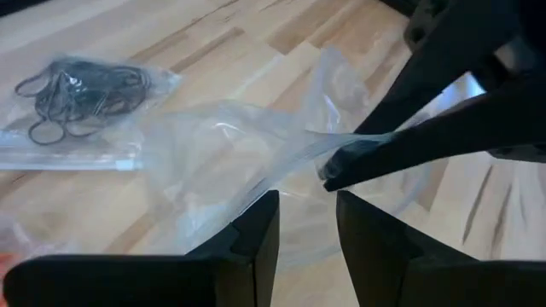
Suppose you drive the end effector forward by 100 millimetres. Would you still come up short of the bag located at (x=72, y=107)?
yes

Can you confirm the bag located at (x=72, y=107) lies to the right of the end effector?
no

